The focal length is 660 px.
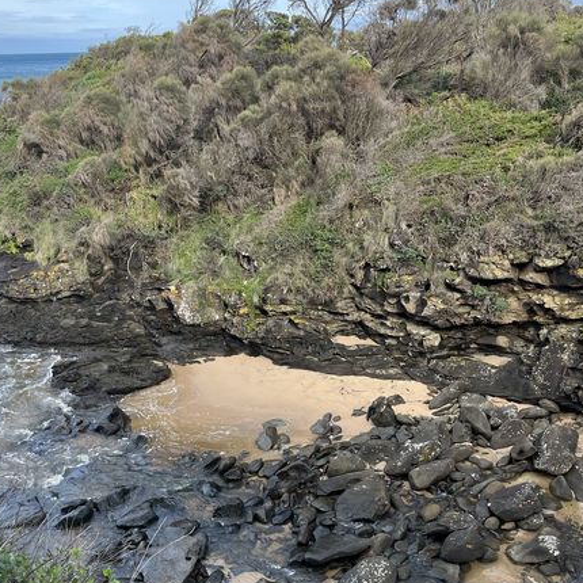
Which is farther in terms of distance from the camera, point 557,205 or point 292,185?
point 292,185

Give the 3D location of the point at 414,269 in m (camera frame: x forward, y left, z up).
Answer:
(13.24, -2.49, 0.46)

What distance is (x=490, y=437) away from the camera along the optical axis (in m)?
10.0

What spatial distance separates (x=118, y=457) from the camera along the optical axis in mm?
10775

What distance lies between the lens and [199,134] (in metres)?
19.4

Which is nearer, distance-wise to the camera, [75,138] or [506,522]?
[506,522]

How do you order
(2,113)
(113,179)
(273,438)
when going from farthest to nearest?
(2,113) → (113,179) → (273,438)

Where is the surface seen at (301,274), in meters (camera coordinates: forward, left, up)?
(14.22, -0.22, 0.37)

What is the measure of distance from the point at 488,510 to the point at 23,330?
11764 mm

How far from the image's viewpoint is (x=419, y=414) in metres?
11.1

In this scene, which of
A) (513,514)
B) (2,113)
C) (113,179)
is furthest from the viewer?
(2,113)

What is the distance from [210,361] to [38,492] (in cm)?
478

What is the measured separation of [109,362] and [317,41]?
485 inches

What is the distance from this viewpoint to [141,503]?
945cm

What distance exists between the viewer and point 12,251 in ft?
63.5

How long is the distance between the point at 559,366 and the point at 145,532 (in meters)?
6.97

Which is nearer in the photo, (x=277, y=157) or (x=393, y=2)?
(x=277, y=157)

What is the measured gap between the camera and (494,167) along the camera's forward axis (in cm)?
1437

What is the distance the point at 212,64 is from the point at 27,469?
17.2 m

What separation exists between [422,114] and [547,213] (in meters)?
6.73

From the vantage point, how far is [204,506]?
31.0 feet

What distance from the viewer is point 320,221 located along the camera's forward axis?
48.9 ft

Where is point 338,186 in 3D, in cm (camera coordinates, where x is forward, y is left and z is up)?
(1533, -110, 248)
